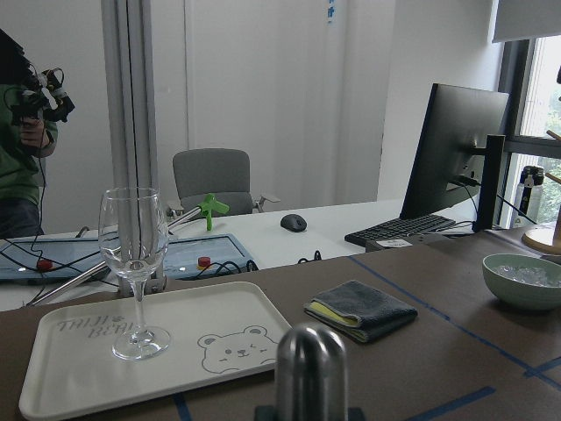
nearer of pixel (33,92) and pixel (424,296):
pixel (424,296)
3D distance between pixel (185,225) and pixel (379,369):
961 mm
depth order pixel (78,369) vs pixel (10,224) - farther:
pixel (10,224)
sensor-to-pixel (434,351) distance:
524 mm
depth at pixel (185,225):
1333 mm
pixel (379,369) depth value:
485 mm
pixel (424,296)–pixel (33,92) distance:
1163 mm
